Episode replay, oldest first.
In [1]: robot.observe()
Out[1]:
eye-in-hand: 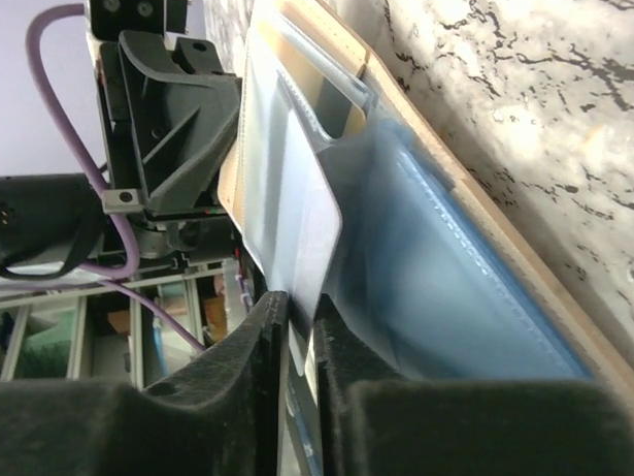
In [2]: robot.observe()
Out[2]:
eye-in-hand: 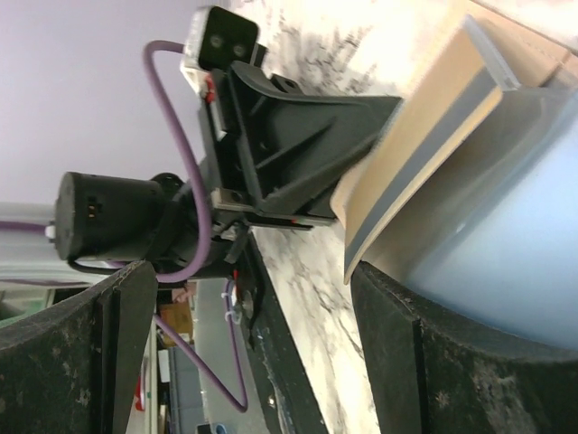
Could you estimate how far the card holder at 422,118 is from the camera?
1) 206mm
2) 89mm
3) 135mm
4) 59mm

3)

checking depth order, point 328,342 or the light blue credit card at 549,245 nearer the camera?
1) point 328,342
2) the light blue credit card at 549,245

2)

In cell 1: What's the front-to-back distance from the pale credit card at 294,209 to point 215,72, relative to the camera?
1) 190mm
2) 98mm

2)

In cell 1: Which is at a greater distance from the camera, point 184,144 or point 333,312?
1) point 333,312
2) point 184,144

2)

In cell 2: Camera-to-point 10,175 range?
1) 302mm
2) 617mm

2)

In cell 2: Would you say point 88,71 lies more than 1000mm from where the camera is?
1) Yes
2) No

2)

